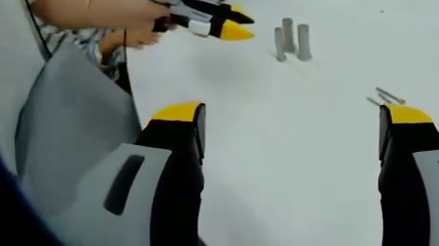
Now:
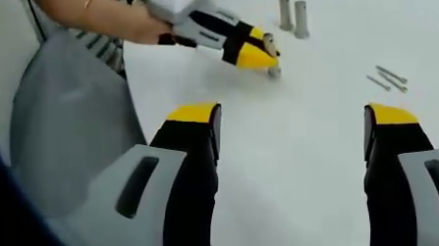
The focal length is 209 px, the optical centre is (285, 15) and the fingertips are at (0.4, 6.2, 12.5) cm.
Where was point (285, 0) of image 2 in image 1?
[288, 23]
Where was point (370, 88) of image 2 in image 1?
[370, 109]
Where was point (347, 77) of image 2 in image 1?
[347, 99]
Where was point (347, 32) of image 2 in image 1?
[348, 54]
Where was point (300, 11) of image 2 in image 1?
[302, 34]
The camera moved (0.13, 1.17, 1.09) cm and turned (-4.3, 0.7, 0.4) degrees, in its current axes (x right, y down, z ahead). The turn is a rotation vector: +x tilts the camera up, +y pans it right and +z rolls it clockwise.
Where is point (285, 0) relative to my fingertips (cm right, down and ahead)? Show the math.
Match in image 1: (288, 23)
Lens distortion: small
Corrected for the turn = (288, 23) rotated by (4.3, -0.7, -0.4) degrees = (285, 7)
Disparity in y = 7 - 0 = 7 px, too small to triangulate
Estimated depth: about 36.6 cm
Right of the camera = (x - centre x) * depth / focal length = (285 - 285) * 36.6 / 209 = 0.0 cm
Down from the camera = (y - centre y) * depth / focal length = (0 - 15) * 36.6 / 209 = -2.6 cm
Offset = (right, down, depth) - fingertips = (0.0, -2.6, 36.6) - (0.4, 6.2, 12.5) = (-0.4, -8.8, 24.1) cm
Between the fingers? no
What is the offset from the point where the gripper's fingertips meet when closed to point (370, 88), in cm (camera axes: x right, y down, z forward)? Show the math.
Match in image 1: (370, 109)
Lens distortion: too large to triangulate
Estimated depth: about 24.4 cm
Right of the camera: about 11.2 cm
Down from the camera: about 9.5 cm
Offset = (right, down, depth) - fingertips = (11.2, 9.5, 24.4) - (0.4, 6.2, 12.5) = (10.8, 3.3, 11.9) cm
Between the fingers? no
